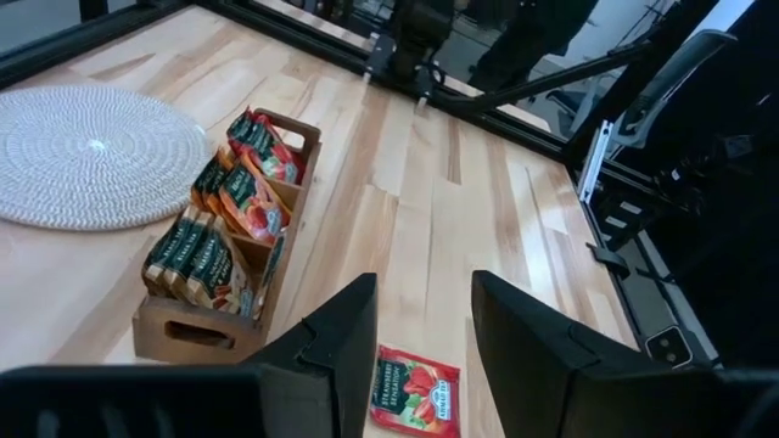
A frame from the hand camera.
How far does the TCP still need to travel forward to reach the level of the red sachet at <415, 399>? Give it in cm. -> About 14.6 centimeters.
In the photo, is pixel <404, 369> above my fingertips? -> No.
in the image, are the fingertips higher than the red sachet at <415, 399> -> Yes.
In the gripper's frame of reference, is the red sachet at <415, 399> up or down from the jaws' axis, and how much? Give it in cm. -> Down 18.0 centimeters.
